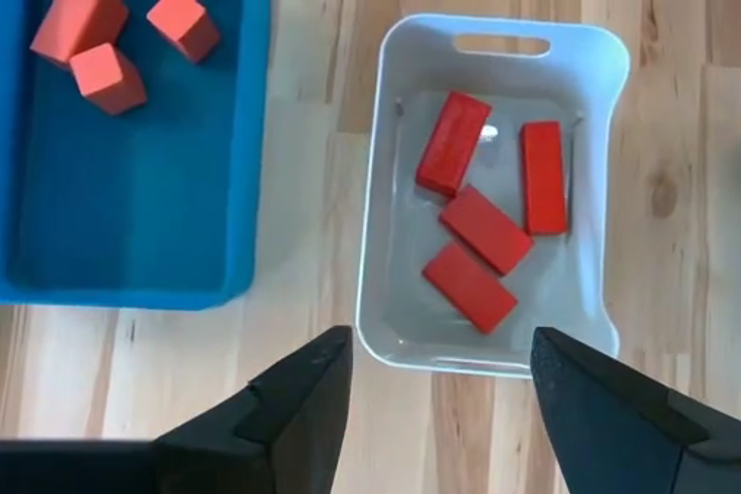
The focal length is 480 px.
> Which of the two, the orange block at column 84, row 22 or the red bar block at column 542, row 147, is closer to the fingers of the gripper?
The red bar block.
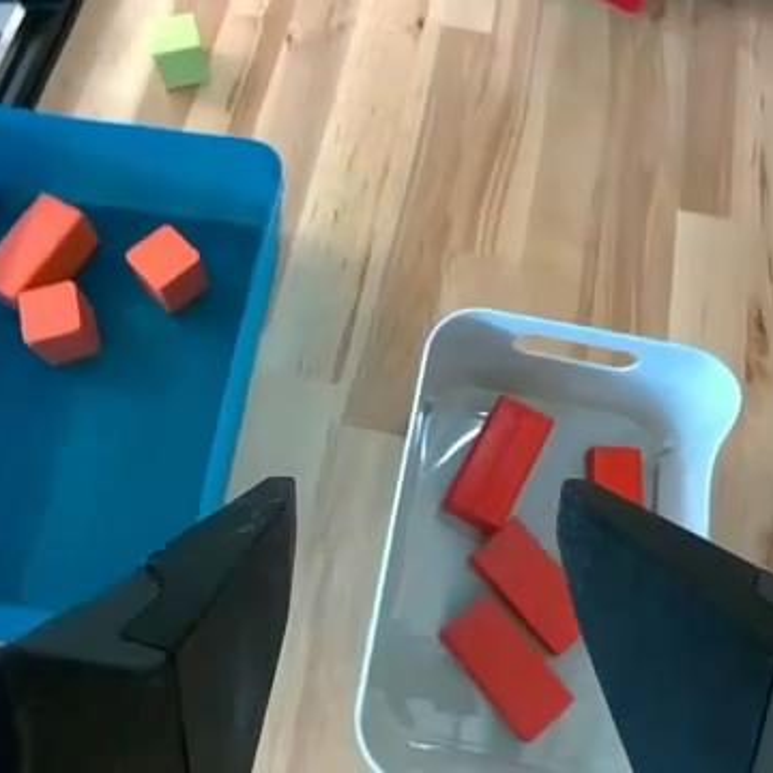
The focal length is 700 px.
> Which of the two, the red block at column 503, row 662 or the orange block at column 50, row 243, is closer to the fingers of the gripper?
The red block.
